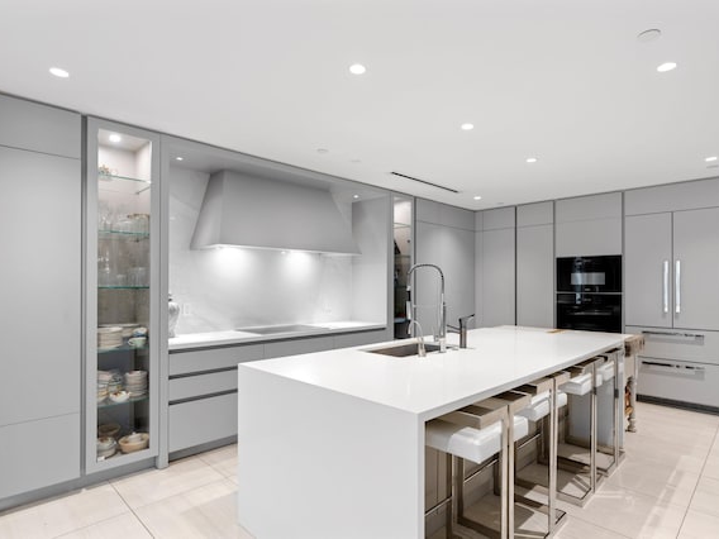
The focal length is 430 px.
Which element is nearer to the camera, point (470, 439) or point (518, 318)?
point (470, 439)

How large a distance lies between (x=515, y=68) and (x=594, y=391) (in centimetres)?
207

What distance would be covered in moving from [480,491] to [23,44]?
338cm

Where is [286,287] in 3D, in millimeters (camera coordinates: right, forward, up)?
(-796, 4722, -202)

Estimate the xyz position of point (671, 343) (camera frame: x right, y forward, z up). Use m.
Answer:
(3.39, 4.53, -0.80)

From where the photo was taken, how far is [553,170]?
406cm

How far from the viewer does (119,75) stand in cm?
230

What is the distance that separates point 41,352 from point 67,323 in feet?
0.70

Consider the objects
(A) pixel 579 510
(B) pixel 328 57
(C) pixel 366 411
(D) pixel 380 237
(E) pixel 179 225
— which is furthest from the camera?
(D) pixel 380 237

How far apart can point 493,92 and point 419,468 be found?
6.64 ft

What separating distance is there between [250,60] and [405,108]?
3.26ft

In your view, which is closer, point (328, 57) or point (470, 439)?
point (470, 439)

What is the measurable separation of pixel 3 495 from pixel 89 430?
49 cm

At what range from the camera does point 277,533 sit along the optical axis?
2087mm

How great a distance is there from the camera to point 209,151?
3425mm

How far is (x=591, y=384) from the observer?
270 cm

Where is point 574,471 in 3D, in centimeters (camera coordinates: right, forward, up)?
(152, 297, -143)

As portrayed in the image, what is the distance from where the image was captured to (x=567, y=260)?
17.5 ft

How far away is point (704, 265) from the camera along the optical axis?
4314 mm

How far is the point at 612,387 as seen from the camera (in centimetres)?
326

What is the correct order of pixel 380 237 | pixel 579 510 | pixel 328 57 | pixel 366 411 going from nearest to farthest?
pixel 366 411, pixel 328 57, pixel 579 510, pixel 380 237

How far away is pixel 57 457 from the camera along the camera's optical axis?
2.71 metres

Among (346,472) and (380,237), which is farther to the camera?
(380,237)
